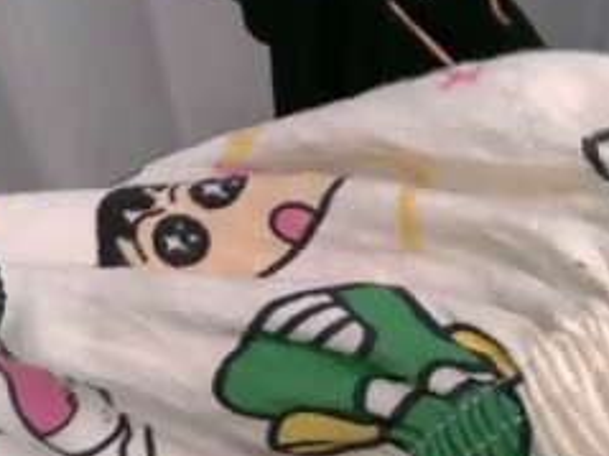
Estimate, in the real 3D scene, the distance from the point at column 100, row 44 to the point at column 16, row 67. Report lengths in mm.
Approx. 113 millimeters.
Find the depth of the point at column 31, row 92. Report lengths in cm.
Approx. 110.5 centimeters.
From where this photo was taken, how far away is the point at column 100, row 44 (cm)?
Approx. 107.7 centimeters.
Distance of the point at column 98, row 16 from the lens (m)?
Approx. 1.049 meters.
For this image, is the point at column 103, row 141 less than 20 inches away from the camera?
No.
